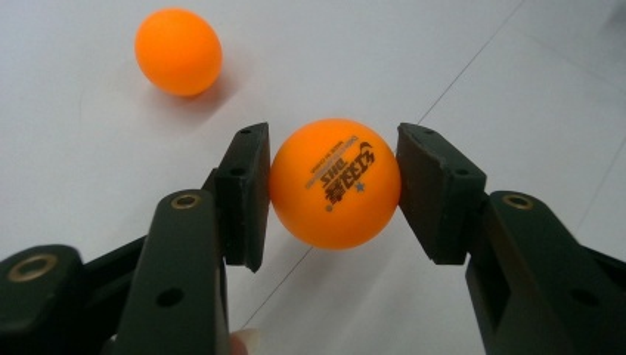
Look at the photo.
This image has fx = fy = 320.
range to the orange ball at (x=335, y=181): 3.9 inches
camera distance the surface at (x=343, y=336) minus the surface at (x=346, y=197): 1.3 inches
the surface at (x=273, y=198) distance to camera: 4.3 inches
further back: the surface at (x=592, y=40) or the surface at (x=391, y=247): the surface at (x=592, y=40)
